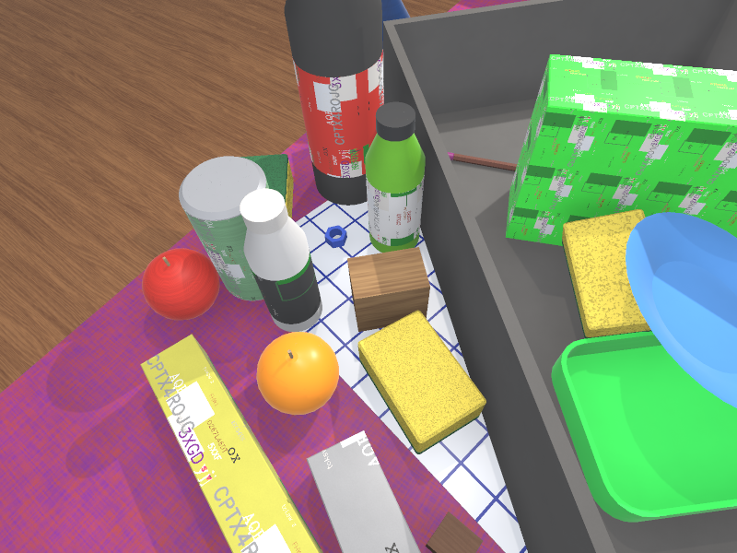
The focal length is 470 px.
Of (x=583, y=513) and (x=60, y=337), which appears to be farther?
(x=60, y=337)

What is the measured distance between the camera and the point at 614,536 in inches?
12.71

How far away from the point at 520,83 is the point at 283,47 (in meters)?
2.041

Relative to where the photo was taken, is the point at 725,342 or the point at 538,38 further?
the point at 538,38

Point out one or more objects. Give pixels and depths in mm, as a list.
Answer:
- nut [333,232]: 476 mm
- bottle [394,180]: 379 mm
- sponge [420,381]: 354 mm
- can [222,217]: 341 mm

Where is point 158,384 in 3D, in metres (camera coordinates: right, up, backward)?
(-0.159, -0.082, -0.359)

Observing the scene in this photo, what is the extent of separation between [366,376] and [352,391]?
0.055 feet

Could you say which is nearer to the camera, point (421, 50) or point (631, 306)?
point (631, 306)

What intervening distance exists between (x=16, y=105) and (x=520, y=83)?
95.27 inches

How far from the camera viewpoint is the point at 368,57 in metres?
0.374

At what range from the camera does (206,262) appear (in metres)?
0.413

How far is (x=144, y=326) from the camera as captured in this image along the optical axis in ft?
1.414

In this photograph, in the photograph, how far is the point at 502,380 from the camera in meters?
0.308

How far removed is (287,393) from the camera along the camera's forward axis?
33.9cm

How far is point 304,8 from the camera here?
0.343 meters

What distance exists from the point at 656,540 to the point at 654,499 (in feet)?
0.085

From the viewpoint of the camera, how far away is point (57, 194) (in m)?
1.811

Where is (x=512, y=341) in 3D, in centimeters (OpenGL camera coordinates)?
(8.5, -3.8, -27.8)
